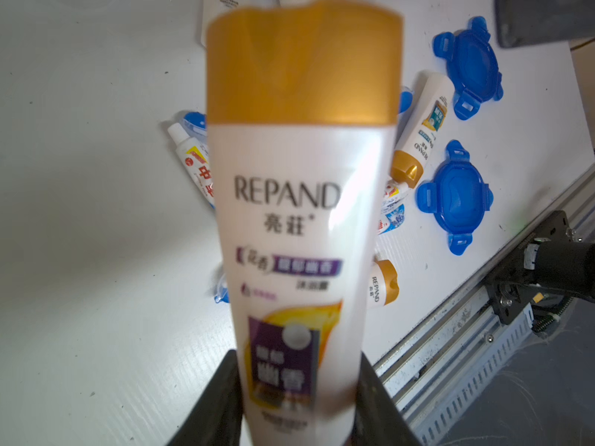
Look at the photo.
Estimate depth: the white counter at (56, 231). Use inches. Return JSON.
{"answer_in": 6.7}
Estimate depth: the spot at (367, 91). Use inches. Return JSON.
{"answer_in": 2.0}
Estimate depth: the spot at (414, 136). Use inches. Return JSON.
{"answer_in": 10.1}
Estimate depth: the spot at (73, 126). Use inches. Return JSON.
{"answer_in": 6.8}
